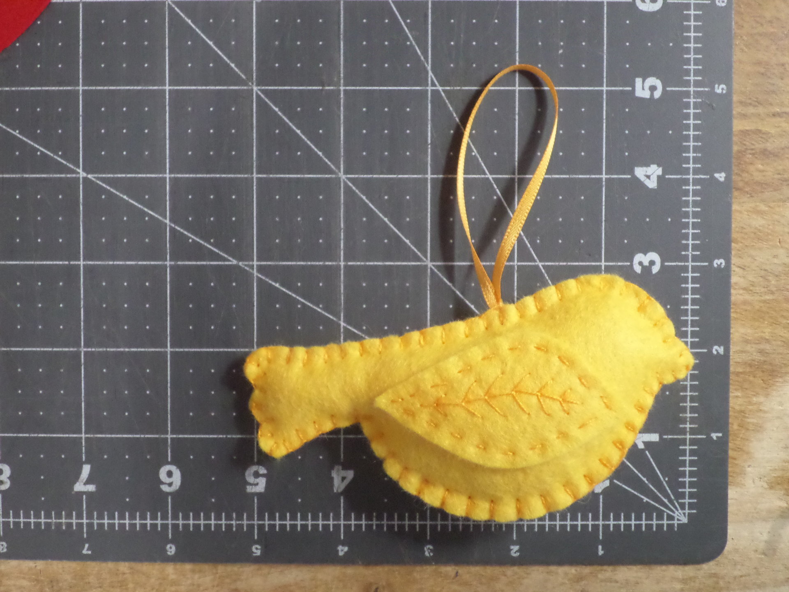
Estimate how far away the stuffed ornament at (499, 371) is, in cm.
27.3
